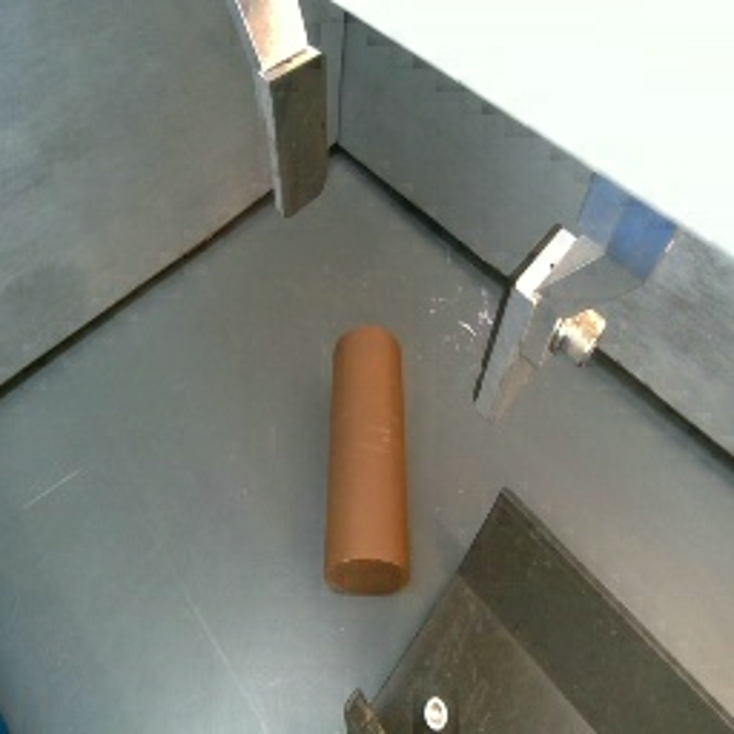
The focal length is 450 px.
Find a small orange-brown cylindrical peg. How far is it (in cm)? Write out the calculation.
Location: (368, 474)
Opposite edges: (331, 460), (405, 460)
Apparent size = 405 - 331 = 74 px
Physical size: about 3.7 cm
Distance from the camera = focal length * physical size / apparent size = 450 * 3.7 / 74 = 22.5 cm
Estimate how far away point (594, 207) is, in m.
0.095
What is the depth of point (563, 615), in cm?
19.6
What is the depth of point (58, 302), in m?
0.287
